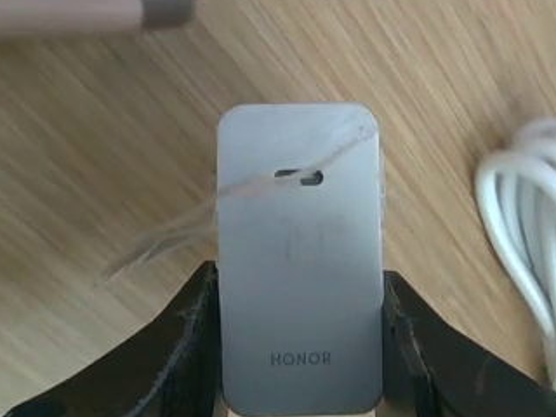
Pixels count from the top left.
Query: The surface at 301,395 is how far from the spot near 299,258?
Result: 2.4 cm
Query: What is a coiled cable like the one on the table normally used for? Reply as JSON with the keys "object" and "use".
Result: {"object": "cable", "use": "carrying power or data between devices"}
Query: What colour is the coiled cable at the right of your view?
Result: White
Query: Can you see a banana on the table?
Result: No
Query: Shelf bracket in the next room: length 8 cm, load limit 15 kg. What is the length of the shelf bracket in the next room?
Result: The shelf bracket is 8 cm long.
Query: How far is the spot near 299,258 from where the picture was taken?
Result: 12.1 cm
